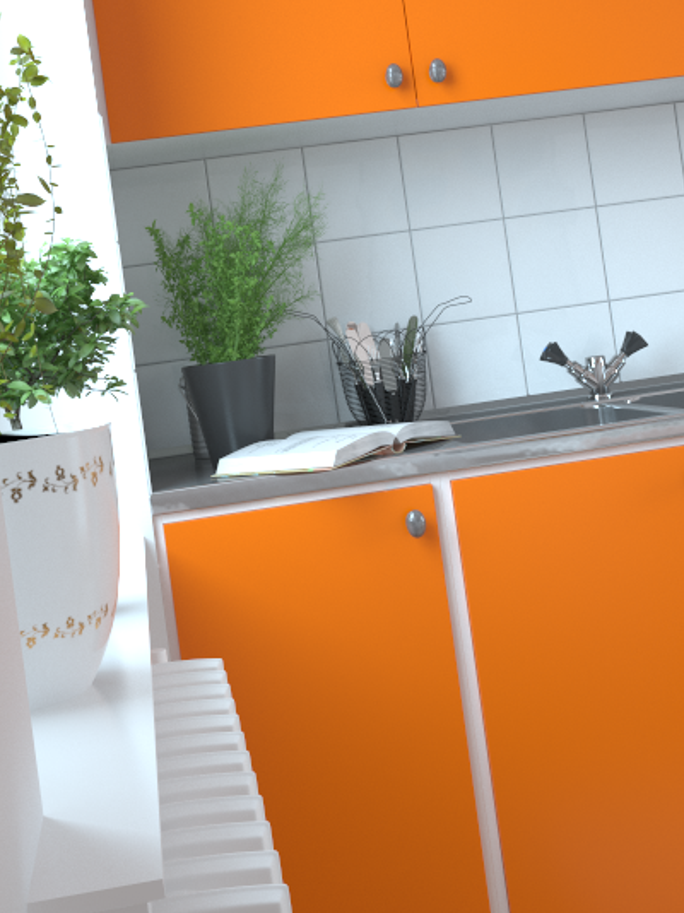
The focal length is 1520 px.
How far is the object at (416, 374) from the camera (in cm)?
280.7
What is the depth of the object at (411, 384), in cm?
278.6
